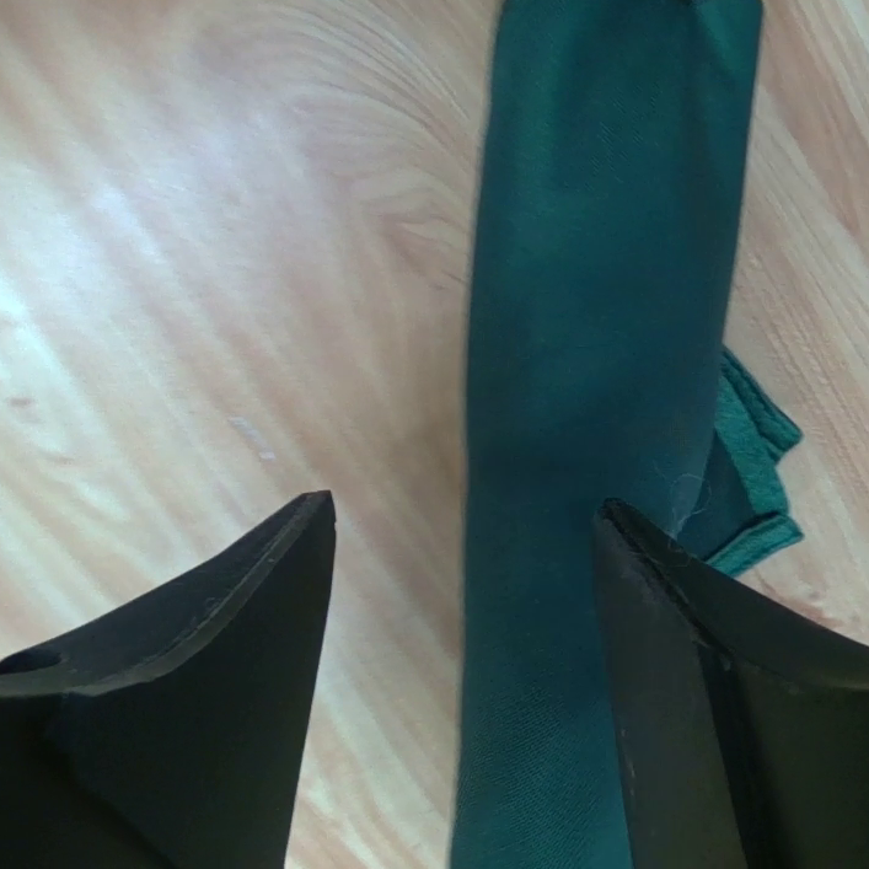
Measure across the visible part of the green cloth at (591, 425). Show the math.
Actual size ≈ 8.1 cm
Edge pixels: (466, 422), (796, 432)
Apparent size = √((796 - 466)² + (432 - 422)²) = 330 px
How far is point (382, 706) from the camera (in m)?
0.20
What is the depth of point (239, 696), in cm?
9.0
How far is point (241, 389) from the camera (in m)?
0.18
